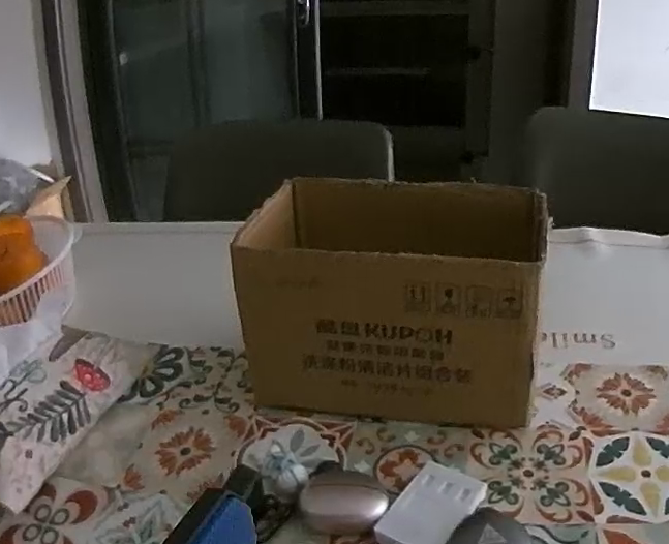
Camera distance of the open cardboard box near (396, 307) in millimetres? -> 452 millimeters
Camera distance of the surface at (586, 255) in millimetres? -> 738 millimeters
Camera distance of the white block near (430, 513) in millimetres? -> 404 millimeters
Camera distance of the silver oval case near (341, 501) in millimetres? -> 414 millimeters
